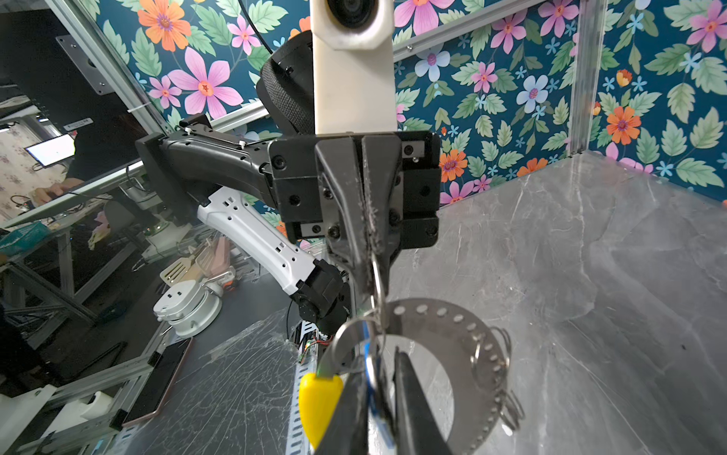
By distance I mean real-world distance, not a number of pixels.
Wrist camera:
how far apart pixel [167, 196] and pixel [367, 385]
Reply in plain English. The actual distance between pixel [167, 196] and pixel [367, 385] is close to 42.2 cm.
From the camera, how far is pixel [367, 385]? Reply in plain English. Pixel [367, 385] appears at a camera distance of 7.5 cm.
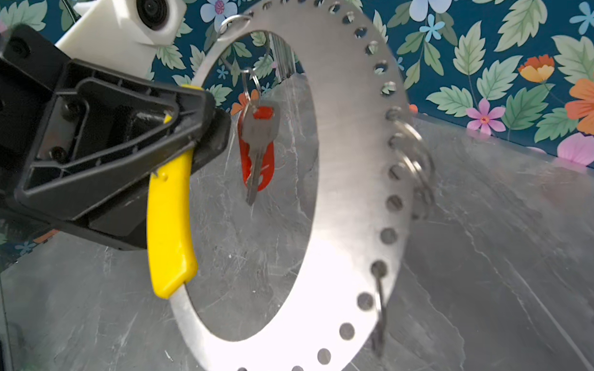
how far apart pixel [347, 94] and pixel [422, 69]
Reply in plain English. The actual distance between pixel [347, 94] and pixel [422, 69] is close to 56.3 cm.
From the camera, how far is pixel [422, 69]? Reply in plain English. Pixel [422, 69] appears at a camera distance of 60.1 cm.
